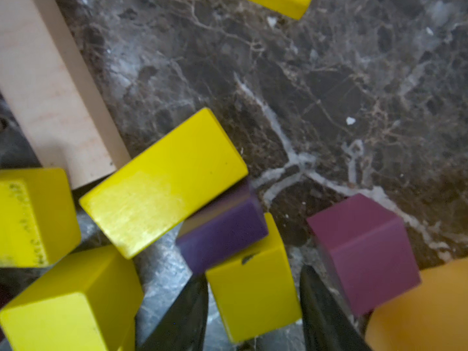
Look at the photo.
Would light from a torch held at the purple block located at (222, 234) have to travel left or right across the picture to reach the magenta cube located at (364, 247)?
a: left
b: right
b
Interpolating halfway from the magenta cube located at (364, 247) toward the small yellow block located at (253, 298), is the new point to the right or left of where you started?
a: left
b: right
a
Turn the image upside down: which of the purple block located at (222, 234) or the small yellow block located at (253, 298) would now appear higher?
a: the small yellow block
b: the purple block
a
